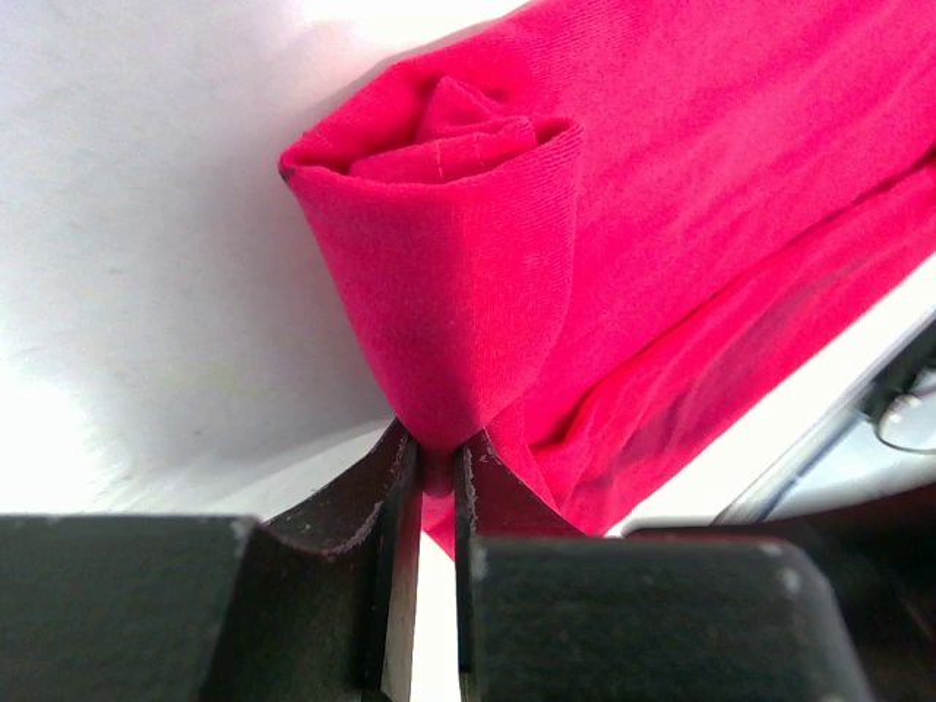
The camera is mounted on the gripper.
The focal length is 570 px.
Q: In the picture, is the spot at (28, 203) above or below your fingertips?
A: Above.
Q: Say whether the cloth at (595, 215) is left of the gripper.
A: No.
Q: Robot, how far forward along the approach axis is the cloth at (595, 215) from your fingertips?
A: 0.045 m.
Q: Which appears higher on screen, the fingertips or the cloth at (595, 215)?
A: The cloth at (595, 215).
